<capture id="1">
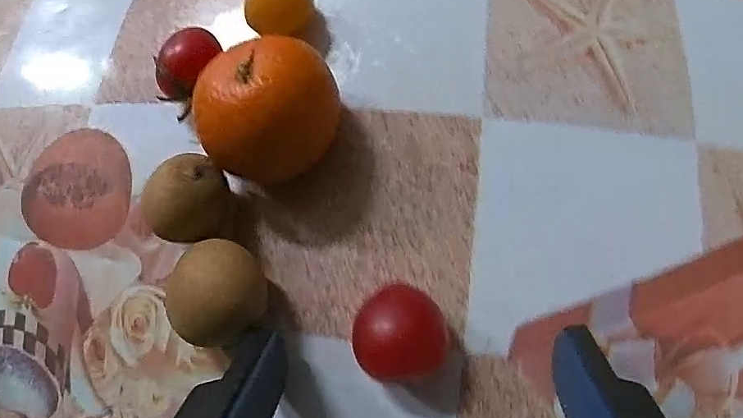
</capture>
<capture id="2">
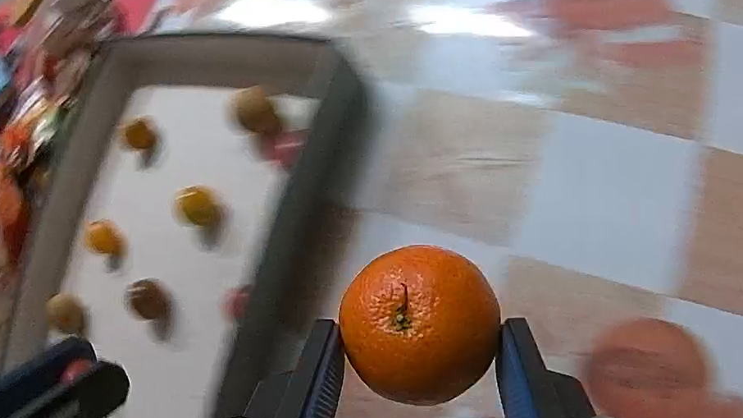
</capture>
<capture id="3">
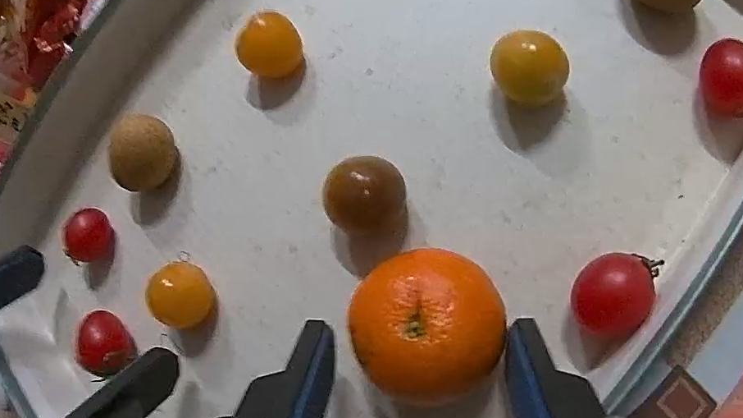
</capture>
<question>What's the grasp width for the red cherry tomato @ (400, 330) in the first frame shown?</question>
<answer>Around 2.2 cm.</answer>
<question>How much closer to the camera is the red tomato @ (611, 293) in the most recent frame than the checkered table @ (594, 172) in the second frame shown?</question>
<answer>7.9 cm.</answer>
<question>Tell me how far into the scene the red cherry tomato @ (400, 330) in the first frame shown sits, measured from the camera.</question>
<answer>Around 10.7 cm.</answer>
